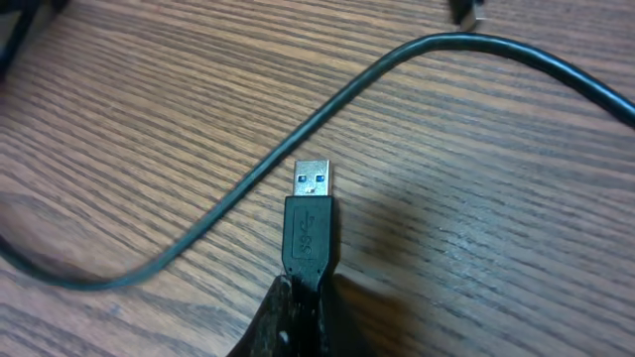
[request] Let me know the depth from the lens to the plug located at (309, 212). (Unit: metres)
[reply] about 0.097 m
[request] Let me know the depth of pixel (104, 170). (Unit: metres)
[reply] about 0.131 m
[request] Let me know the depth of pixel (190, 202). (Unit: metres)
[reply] about 0.119 m
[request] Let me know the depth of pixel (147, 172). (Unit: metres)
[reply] about 0.127 m
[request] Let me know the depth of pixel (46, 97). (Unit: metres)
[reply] about 0.149 m
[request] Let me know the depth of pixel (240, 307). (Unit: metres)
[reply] about 0.105 m
